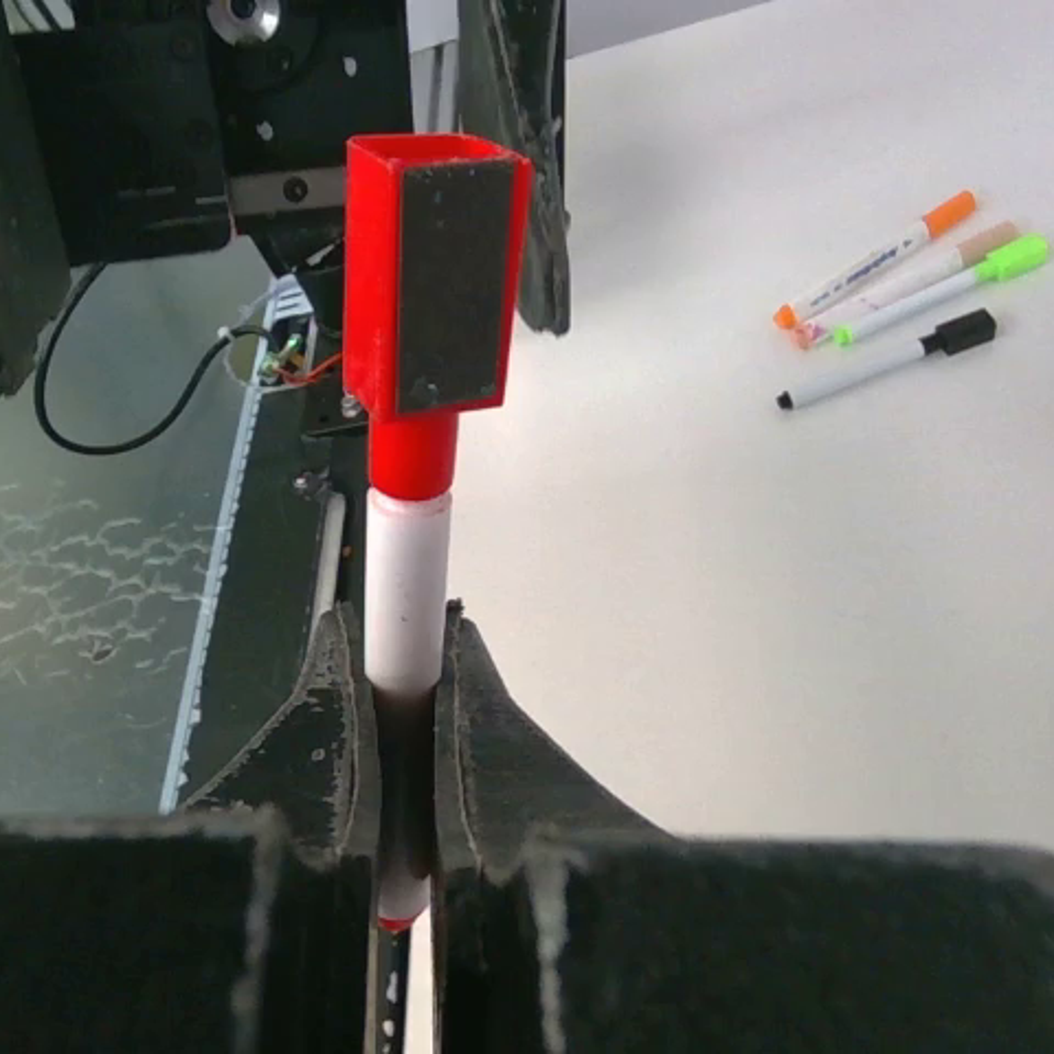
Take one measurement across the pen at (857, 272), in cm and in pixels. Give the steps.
Real size: about 12.3 cm
Opposite edges: (778, 324), (973, 198)
Apparent size = sqrt((973 - 778)^2 + (324 - 198)^2) = 232 px
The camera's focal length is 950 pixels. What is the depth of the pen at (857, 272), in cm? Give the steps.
Distance from the camera = focal length * real size / apparent size = 950 * 12.3 / 232 = 50.4 cm
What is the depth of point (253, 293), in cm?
67.1
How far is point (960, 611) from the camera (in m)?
0.386
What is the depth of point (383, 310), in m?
0.083
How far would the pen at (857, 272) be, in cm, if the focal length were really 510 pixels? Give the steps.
Distance from the camera = focal length * real size / apparent size = 510 * 12.3 / 232 = 27.0 cm
